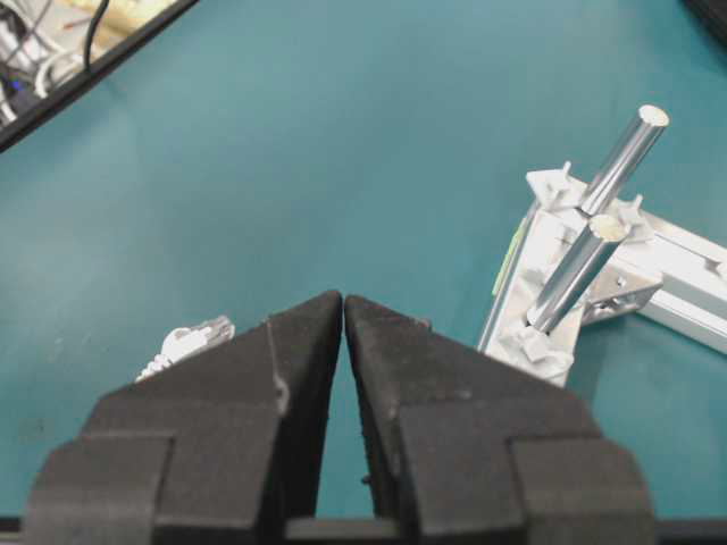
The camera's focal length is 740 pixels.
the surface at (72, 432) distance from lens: 9.2 in
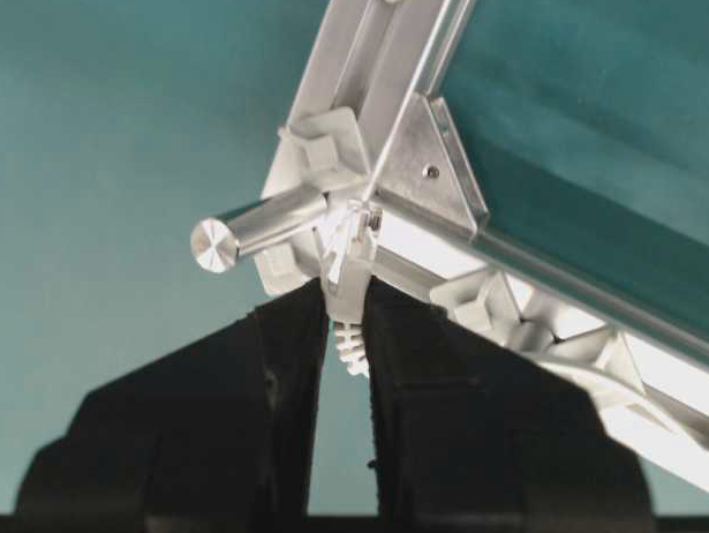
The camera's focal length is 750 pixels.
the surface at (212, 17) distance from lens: 9.4 in
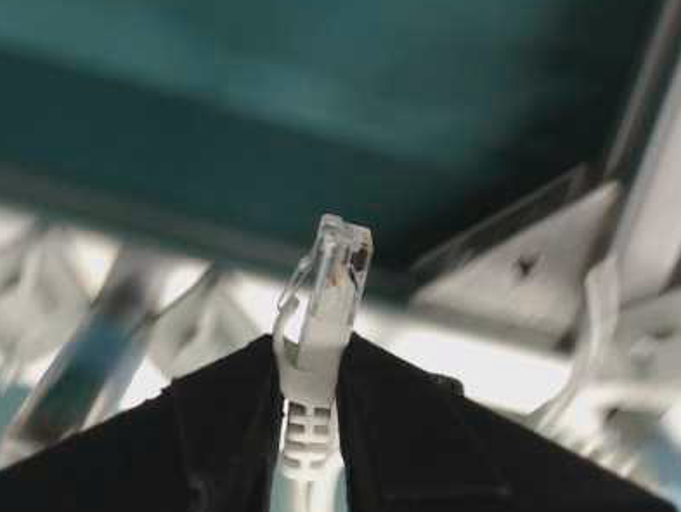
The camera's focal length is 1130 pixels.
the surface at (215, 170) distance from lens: 8.7 in
